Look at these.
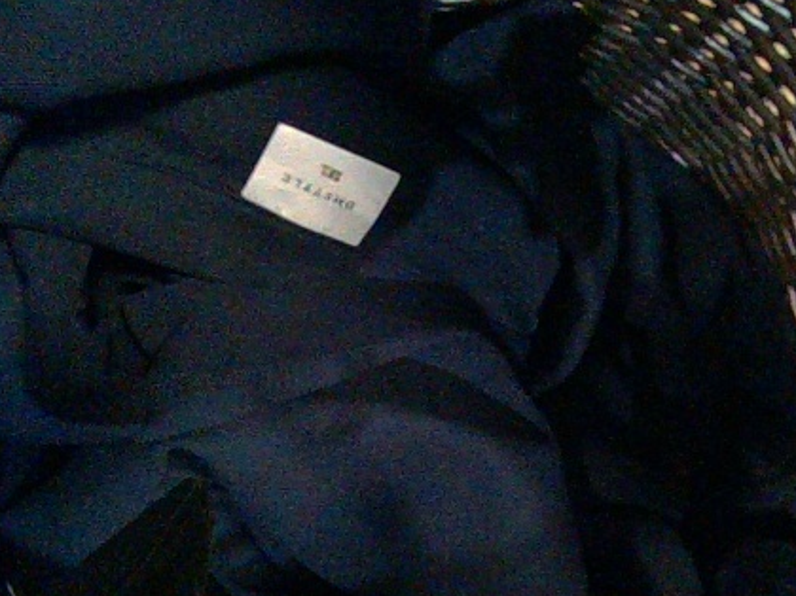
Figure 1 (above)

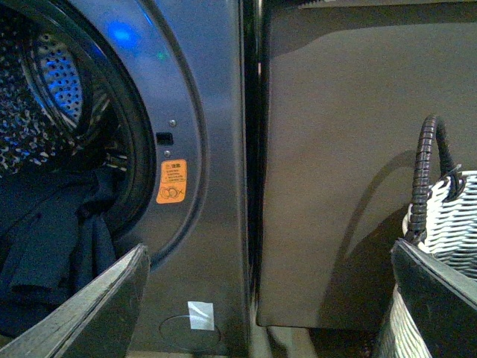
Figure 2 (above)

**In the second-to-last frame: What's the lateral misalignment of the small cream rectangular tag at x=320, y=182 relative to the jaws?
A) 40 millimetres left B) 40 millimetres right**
A

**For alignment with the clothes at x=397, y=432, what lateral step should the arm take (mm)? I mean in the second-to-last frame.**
19 millimetres left

